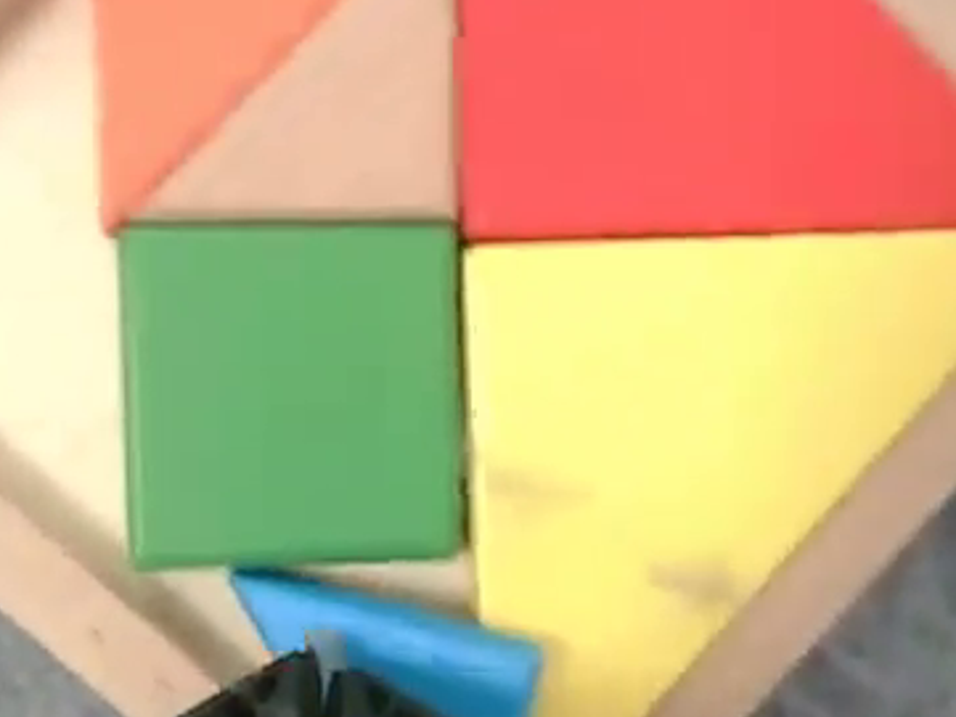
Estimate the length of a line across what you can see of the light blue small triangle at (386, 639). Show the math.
Real span ≈ 3.4 cm
Endpoints: (235, 572), (528, 703)
Apparent span = sqrt((528 - 235)^2 + (703 - 572)^2) = 321 px
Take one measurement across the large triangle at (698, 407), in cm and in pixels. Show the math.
Real span ≈ 4.5 cm
Endpoints: (521, 247), (819, 517)
Apparent span = sqrt((819 - 521)^2 + (517 - 247)^2) = 402 px
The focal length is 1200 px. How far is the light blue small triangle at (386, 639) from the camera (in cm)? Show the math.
Depth = focal length * real span / apparent span = 1200 * 3.4 / 321 = 12.7 cm
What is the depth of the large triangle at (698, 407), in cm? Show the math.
Depth = focal length * real span / apparent span = 1200 * 4.5 / 402 = 13.4 cm
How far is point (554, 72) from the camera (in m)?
0.127
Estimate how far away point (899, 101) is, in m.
0.131
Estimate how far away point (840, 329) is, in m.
0.132
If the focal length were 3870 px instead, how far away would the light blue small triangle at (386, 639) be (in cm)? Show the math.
Depth = focal length * real span / apparent span = 3870 * 3.4 / 321 = 41.0 cm
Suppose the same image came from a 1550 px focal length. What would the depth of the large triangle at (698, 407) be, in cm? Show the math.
Depth = focal length * real span / apparent span = 1550 * 4.5 / 402 = 17.4 cm
